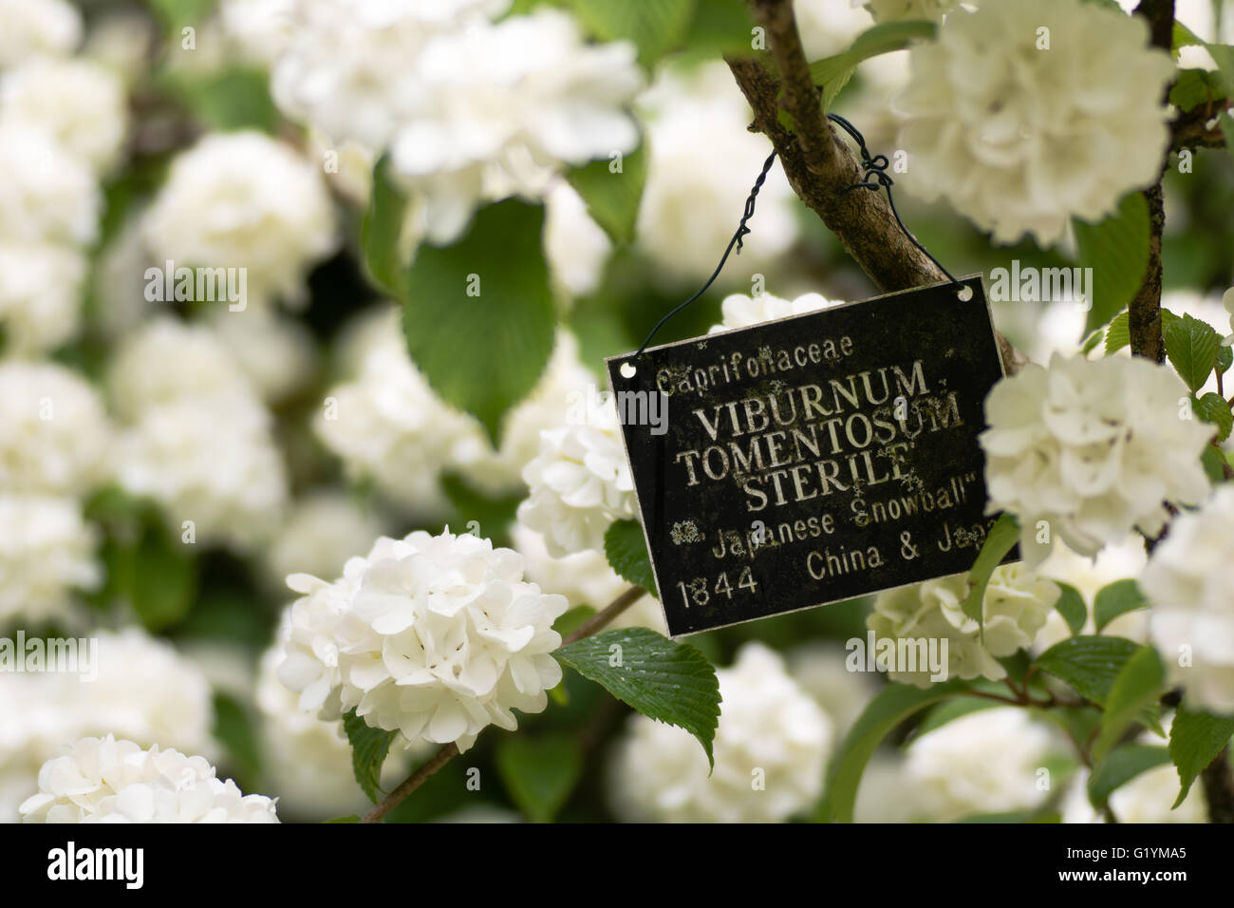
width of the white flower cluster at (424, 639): 64 mm
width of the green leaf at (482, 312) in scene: 38 mm
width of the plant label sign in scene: 94 mm
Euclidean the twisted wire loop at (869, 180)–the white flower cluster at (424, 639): 156 mm
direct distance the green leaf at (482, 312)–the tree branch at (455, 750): 109 mm
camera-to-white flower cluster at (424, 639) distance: 390 mm
